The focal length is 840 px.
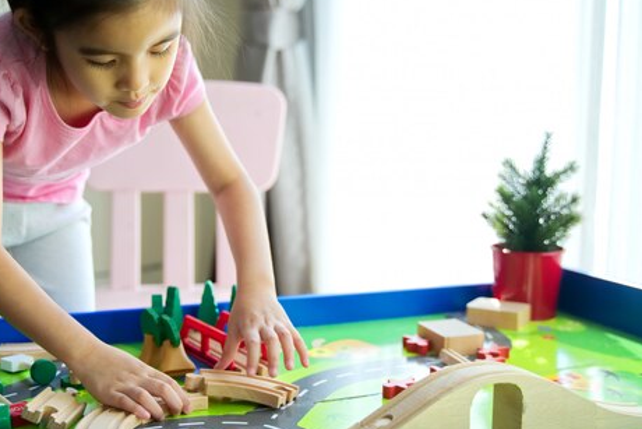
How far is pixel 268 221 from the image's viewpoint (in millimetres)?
2179

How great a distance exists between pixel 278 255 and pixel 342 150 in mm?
362

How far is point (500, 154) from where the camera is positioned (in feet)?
4.79

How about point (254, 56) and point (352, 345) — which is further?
point (254, 56)

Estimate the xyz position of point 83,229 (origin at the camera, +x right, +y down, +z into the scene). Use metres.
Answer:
(-0.34, 0.02, 1.19)

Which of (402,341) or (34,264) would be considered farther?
(34,264)

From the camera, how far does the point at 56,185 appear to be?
43.8 inches

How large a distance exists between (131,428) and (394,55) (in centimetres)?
124

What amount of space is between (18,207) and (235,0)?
128cm

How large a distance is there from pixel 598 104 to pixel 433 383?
0.78 metres

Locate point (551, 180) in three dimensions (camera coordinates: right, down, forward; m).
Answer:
(0.29, -0.04, 1.05)

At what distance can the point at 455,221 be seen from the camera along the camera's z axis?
1593 millimetres

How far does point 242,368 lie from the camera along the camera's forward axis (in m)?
0.78

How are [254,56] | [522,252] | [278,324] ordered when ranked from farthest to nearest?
[254,56]
[522,252]
[278,324]

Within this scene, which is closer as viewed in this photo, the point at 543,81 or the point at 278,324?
the point at 278,324

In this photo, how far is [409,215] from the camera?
1.73 meters

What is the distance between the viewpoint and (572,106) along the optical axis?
1.31 m

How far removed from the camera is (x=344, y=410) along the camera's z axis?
27.5 inches

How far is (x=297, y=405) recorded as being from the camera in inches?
27.8

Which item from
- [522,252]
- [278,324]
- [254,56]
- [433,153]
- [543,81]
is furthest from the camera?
[254,56]

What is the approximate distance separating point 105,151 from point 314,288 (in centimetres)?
116

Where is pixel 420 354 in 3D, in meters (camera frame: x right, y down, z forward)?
(0.10, 0.14, 0.87)

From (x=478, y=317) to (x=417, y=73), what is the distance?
80cm
